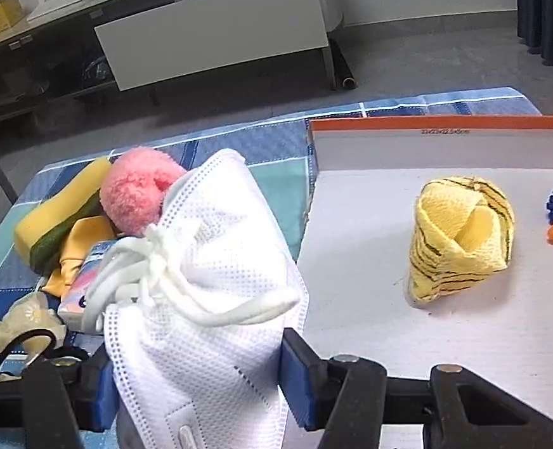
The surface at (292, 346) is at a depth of 12.1 cm.
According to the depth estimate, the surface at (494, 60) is 137.7 cm from the camera.
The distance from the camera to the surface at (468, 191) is 25.9 cm.
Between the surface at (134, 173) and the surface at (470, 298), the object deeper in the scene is the surface at (134, 173).
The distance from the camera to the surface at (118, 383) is 10.4 cm.
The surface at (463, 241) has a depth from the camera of 24.9 cm.
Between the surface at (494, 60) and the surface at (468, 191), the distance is 137.4 cm.
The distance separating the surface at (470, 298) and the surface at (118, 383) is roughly 23.6 cm.
